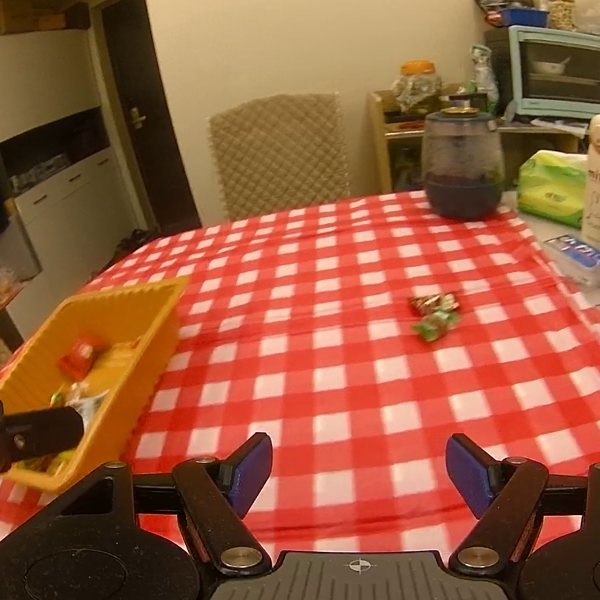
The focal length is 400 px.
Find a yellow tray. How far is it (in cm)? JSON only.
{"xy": [139, 312], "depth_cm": 42.4}
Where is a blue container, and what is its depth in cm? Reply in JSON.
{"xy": [514, 15], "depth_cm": 81.4}
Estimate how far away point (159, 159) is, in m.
2.74
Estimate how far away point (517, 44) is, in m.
0.87
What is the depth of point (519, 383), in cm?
31.8
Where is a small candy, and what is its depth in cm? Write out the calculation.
Pixel: (439, 322)
Edges: (420, 336), (453, 311)
Size in pixels = sqrt((453 - 420)^2 + (336 - 311)^2) = 41 px
Real size: about 4.1 cm
Distance from the camera = focal length * real size / size in pixels = 400 * 4.1 / 41 = 40.0 cm
